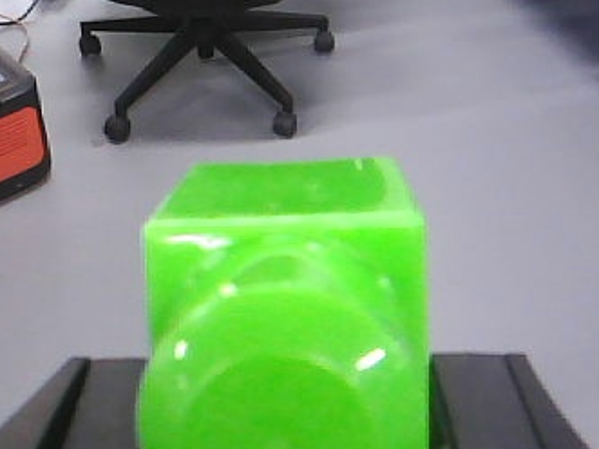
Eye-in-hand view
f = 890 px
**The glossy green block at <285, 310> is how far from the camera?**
Looks like 3.6 in.

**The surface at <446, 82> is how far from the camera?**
Looks like 85.8 in.

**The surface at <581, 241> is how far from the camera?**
Looks like 69.5 in.

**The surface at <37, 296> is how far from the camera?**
Looks like 64.0 in.

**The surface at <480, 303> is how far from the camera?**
Looks like 64.7 in.

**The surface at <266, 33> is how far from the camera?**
Looks like 92.2 in.

